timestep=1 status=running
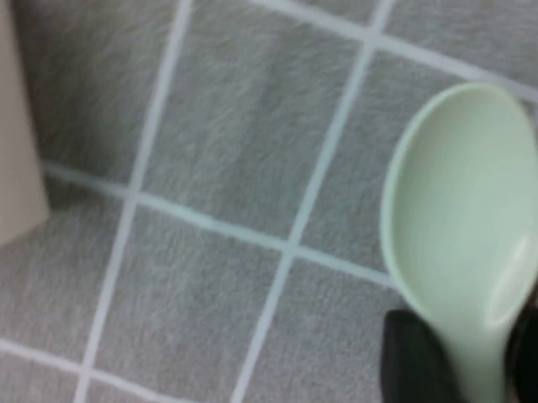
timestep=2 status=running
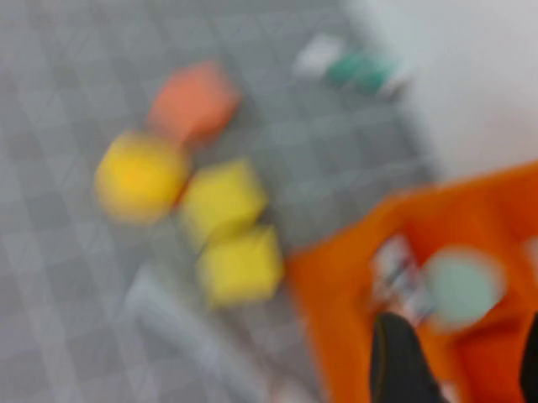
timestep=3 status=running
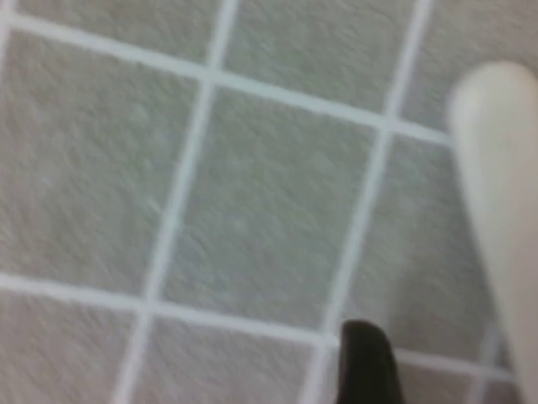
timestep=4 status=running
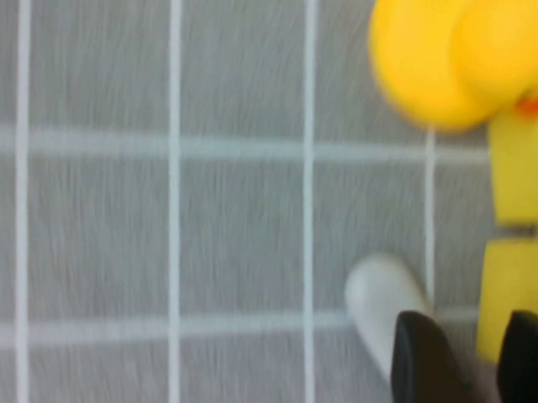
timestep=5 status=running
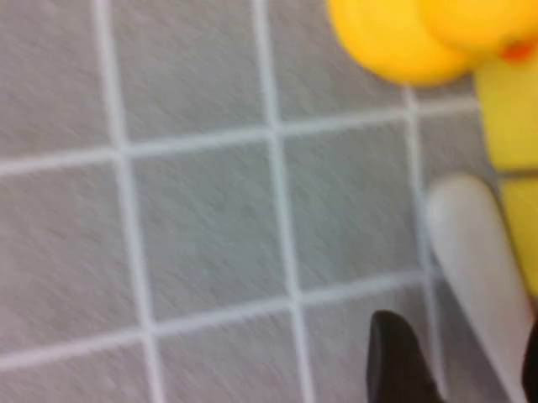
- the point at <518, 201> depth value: 16.7 centimetres.
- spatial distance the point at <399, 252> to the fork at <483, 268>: 2.8 centimetres.
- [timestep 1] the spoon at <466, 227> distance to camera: 10.7 centimetres.
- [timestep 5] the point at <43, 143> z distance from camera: 14.5 centimetres.
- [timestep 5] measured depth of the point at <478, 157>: 17.1 centimetres.
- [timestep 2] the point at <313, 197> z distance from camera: 38.9 centimetres.
